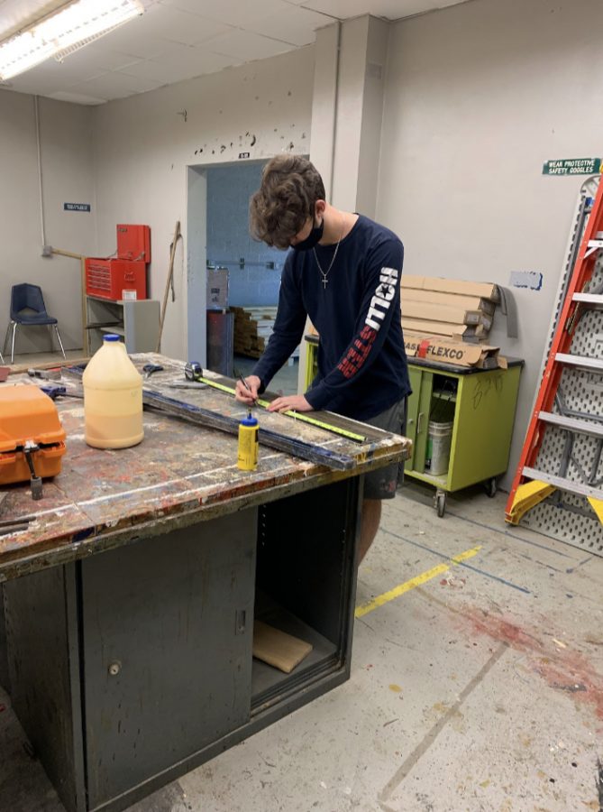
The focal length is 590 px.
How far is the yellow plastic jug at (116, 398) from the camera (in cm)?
146.8
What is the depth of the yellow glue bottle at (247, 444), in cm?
138.5
